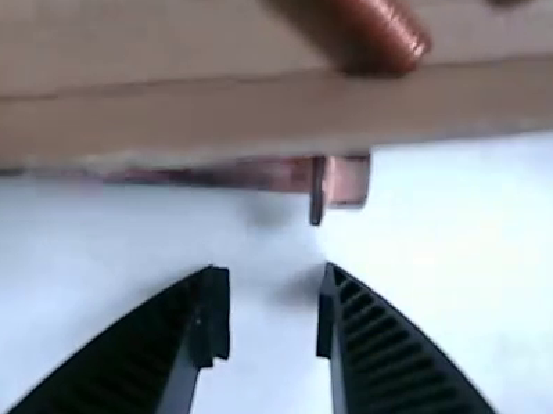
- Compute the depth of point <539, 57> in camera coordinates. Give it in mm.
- That's 113 mm.
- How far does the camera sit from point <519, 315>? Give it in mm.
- Somewhere near 132 mm.
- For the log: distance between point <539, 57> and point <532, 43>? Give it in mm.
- Approximately 3 mm.
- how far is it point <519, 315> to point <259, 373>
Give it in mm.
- The distance is about 55 mm.
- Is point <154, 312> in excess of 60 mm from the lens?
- yep
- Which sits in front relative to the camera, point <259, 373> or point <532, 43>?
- Should be point <532, 43>.
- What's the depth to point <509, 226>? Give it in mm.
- Close to 126 mm.
